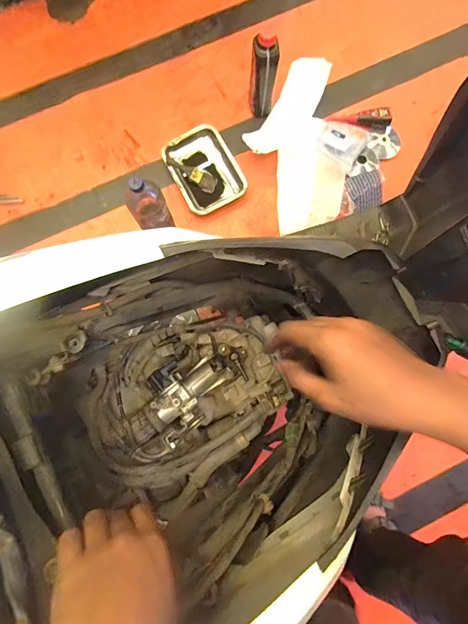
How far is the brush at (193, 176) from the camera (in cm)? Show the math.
Opposite edges: (168, 156), (214, 191)
Actual size parallel to the image plane ~ 17.9 cm
Size in pixels = sqrt((214 - 168)**2 + (191 - 156)**2) = 58 px
Focal length ~ 330 px
Depth = focal length * actual size / size in pixels = 330 * 17.9 / 58 = 101.8 cm
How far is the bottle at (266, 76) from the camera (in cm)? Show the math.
Opposite edges: (266, 37), (262, 118)
Actual size parallel to the image plane ~ 23.9 cm
Size in pixels = sqrt((266 - 262)**2 + (118 - 37)**2) = 81 px
Depth = focal length * actual size / size in pixels = 330 * 23.9 / 81 = 97.4 cm
